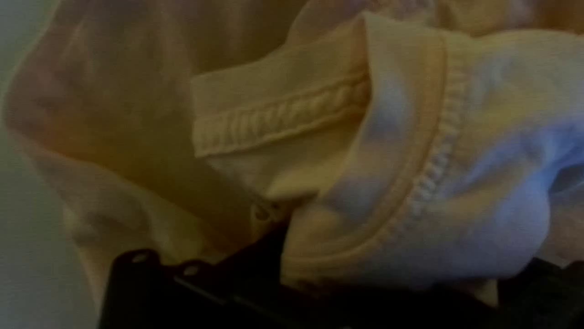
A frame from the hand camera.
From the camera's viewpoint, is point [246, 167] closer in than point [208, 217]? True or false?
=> True.
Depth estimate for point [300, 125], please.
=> ~11.2 centimeters.
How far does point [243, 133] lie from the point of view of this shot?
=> ~11.9 centimeters.
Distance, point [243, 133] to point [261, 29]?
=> ~4.9 centimeters.
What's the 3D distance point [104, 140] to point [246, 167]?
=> ~7.7 centimeters.
